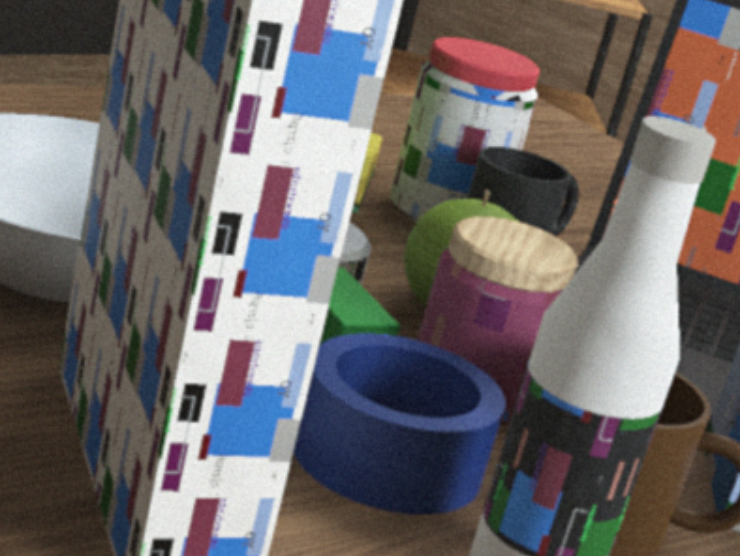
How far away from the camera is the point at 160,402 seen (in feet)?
1.917

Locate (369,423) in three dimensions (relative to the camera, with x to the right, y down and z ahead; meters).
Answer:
(0.000, 0.070, 0.711)

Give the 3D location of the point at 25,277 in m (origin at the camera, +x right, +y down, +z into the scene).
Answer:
(-0.186, 0.000, 0.805)

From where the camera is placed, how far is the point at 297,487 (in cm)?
72.6

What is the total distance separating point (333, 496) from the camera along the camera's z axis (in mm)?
726

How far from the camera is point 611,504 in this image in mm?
631

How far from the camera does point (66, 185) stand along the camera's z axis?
3.123ft

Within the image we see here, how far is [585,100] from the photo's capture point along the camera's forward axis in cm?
254.0

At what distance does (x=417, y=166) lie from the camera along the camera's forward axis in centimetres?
110.1

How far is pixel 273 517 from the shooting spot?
609 mm

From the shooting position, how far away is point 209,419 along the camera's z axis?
0.578 m
